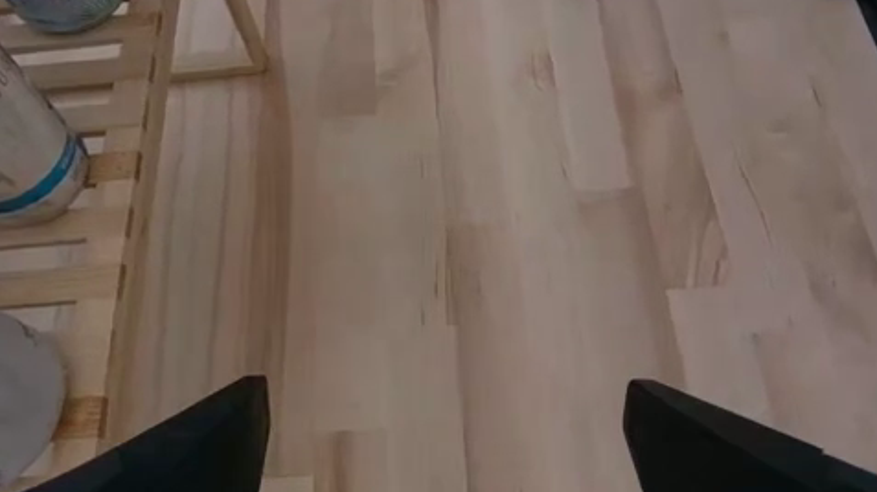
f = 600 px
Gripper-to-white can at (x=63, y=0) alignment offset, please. 16.0 cm to the left, then 9.4 cm up
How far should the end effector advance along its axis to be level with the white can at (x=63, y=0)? 18.8 cm
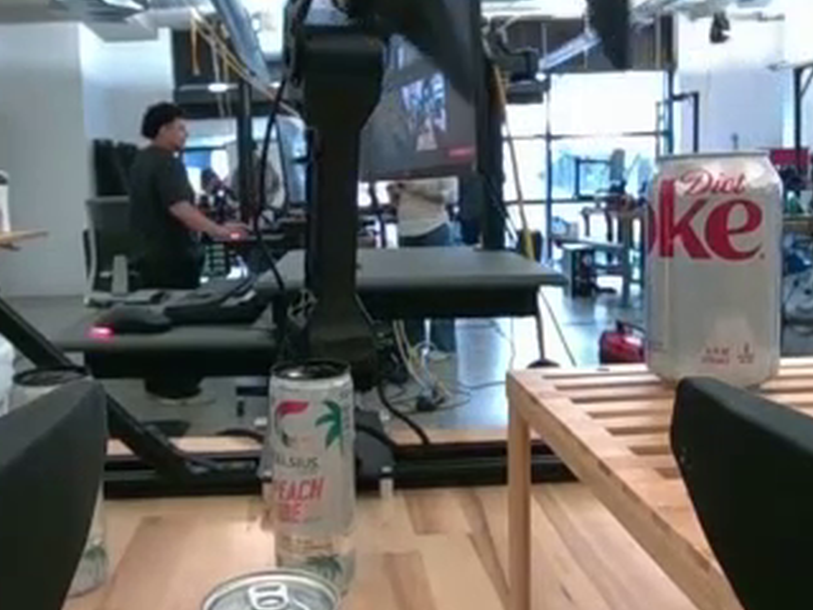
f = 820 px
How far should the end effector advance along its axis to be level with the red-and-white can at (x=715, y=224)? 30.6 cm
